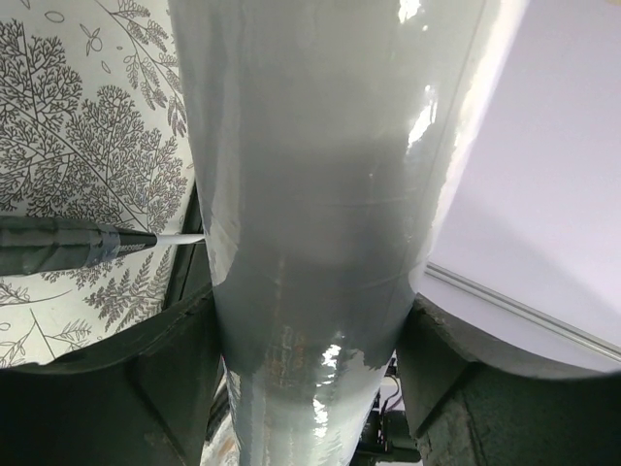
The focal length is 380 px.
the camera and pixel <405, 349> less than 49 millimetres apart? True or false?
False
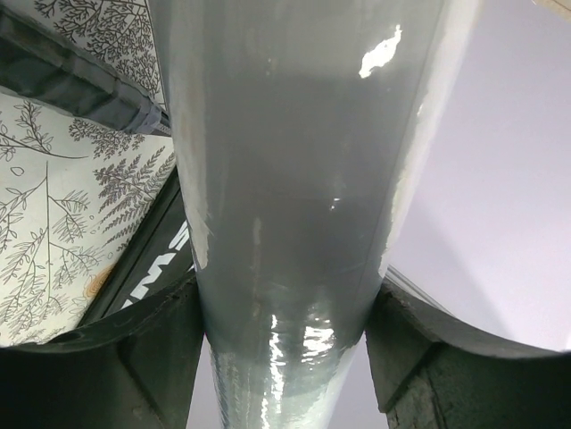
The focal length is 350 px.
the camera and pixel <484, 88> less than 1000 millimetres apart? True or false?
True
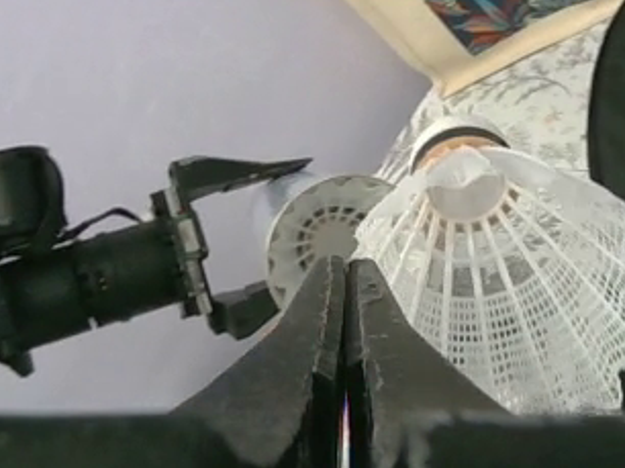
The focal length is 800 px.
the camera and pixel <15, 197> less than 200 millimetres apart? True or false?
False
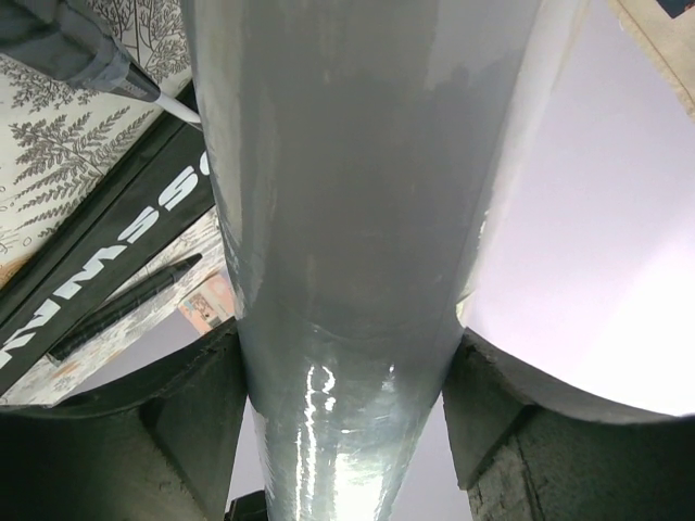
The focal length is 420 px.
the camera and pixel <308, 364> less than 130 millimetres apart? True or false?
True
